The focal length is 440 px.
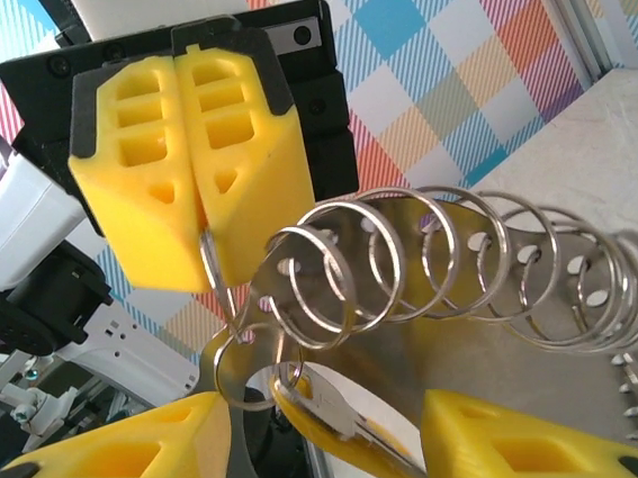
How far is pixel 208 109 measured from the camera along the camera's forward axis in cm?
10.5

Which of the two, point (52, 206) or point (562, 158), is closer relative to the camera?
point (52, 206)

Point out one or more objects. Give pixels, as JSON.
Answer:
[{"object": "keyring", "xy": [232, 371]}]

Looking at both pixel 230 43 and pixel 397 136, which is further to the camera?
pixel 397 136

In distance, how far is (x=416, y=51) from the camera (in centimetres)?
72.2

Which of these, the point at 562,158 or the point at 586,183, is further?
the point at 562,158

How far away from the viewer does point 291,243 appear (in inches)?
3.62

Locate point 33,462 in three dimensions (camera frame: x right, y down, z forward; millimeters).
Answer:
(-42, 33, 64)

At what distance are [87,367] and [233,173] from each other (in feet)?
1.429

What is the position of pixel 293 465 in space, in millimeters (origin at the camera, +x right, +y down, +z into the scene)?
(-33, 292, 562)

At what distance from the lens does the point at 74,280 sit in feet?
1.386

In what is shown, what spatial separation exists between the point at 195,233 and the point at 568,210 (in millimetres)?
609

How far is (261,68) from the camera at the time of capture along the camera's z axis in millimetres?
109

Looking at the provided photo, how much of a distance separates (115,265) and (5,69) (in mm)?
692

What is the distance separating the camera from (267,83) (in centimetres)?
10.5

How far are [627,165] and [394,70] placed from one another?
0.365 metres

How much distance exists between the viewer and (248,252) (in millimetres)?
87

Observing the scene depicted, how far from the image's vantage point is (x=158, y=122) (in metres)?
0.098
